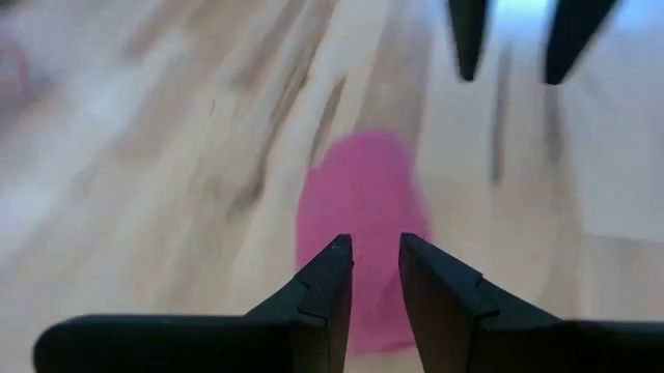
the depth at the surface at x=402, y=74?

about 25.4 cm

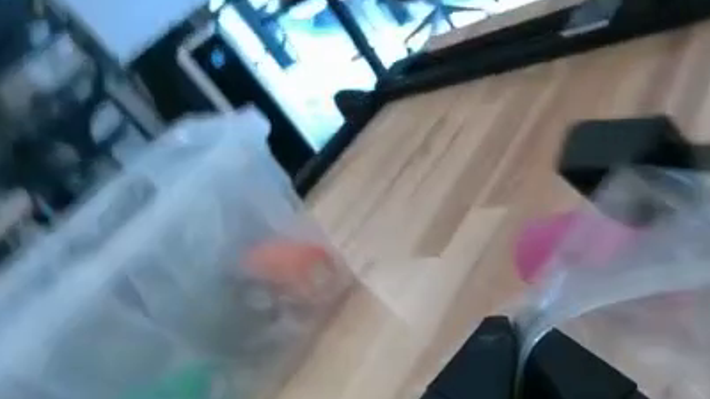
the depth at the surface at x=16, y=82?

about 348.0 cm

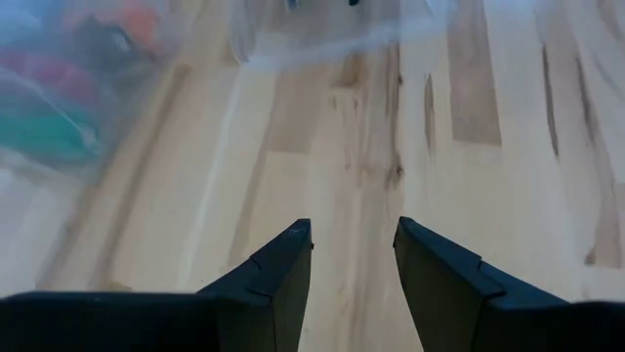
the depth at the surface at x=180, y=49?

about 38.4 cm

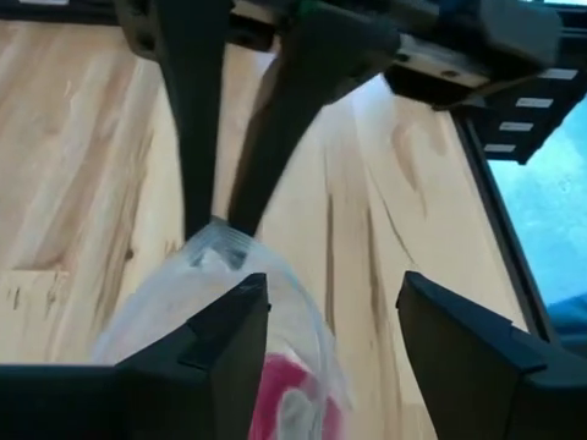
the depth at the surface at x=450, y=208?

about 33.2 cm

